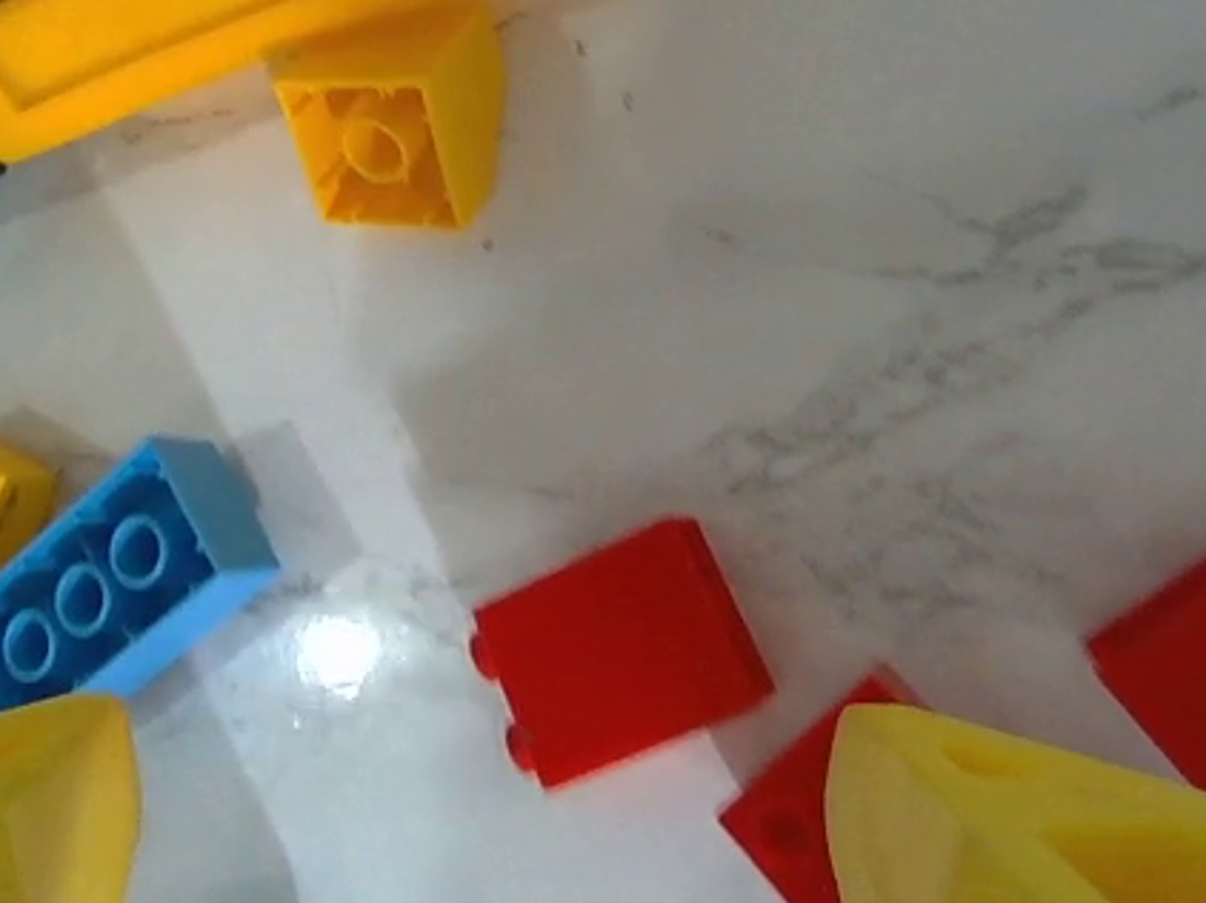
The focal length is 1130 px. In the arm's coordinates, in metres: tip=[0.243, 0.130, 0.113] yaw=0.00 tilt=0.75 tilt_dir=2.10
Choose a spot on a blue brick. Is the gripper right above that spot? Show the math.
Blue brick: at (107, 578)
Going straight down, the gripper lands at: (728, 667)
Offset right in the image ≈ -0.116 m
Offset up in the image ≈ 0.012 m
Image right, in the arm's axes = (cos(yaw), sin(yaw)) = (cos(0.00), sin(0.00)) = (1.000, 0.000)
Image up, in the arm's axes = (-sin(yaw), cos(yaw)) = (0.000, 1.000)
Move = offset right × image right + offset up × image up = -0.116 × (1.000, 0.000) + 0.012 × (0.000, 1.000) = (-0.116, 0.012) m
Target = tip + move = (0.243, 0.130) + (-0.116, 0.012) = (0.127, 0.142) m
Length of the move = √((-0.116)² + 0.012²) = 0.117 m
Lined up (within 0.02 m)? 0.117 ≥ 0.02, so no
